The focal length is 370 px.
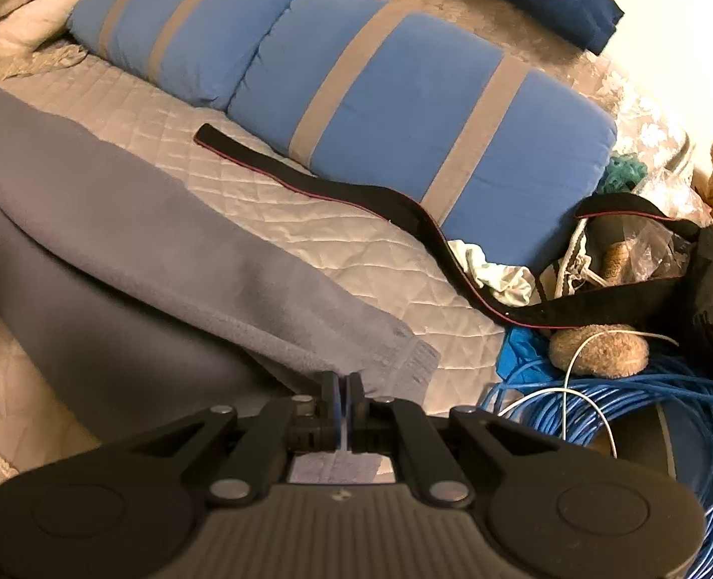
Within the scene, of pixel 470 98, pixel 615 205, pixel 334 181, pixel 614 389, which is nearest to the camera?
pixel 614 389

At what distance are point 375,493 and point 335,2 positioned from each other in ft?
2.233

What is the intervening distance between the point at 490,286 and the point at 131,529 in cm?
48.6

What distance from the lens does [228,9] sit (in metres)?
0.529

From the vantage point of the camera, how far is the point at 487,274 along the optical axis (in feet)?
1.515

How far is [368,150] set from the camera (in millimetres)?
521

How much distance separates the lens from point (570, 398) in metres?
0.347

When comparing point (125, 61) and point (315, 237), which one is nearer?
point (315, 237)

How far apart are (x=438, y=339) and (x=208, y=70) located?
601mm

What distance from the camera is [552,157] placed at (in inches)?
17.97

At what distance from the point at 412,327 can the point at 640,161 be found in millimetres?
484

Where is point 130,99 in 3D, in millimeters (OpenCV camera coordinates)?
(-411, -353, 528)

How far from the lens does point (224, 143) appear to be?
0.518 metres

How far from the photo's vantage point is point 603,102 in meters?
0.490

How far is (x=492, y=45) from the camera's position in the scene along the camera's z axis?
470 mm

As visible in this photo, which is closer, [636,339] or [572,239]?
[636,339]

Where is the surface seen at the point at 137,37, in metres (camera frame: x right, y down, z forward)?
(-0.456, -0.541, 0.556)

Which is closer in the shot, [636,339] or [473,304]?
[636,339]

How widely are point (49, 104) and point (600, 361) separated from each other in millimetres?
879

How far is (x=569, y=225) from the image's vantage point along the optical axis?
1.541 ft

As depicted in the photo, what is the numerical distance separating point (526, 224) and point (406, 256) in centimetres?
18.9

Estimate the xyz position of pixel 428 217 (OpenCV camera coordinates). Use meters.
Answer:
(0.097, -0.097, 0.492)

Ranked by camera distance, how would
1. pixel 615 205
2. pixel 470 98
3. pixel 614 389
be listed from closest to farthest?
1. pixel 614 389
2. pixel 615 205
3. pixel 470 98
